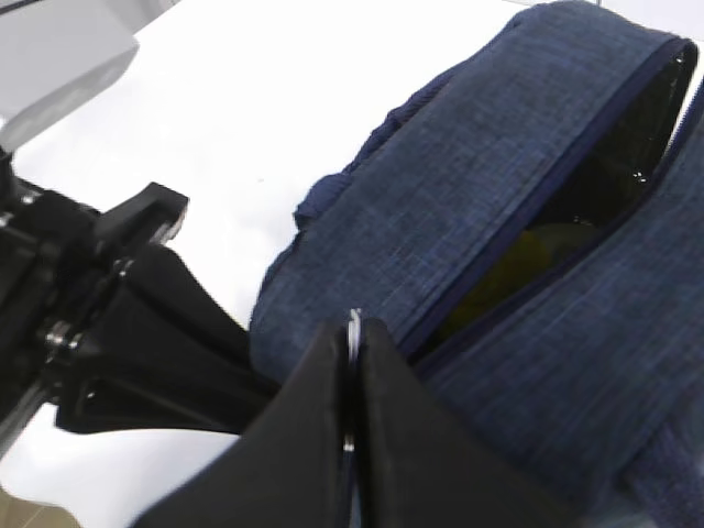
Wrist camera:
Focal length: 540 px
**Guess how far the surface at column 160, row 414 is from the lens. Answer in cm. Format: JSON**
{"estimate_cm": 19.9}

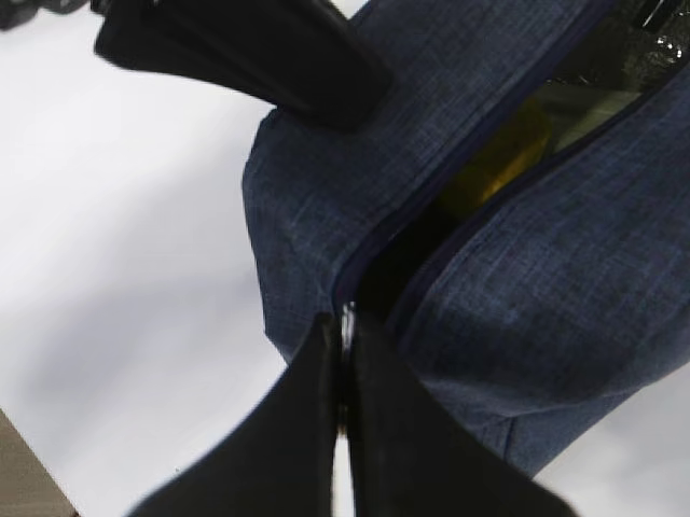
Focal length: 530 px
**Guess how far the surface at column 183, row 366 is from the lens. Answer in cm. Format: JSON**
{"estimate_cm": 31.6}

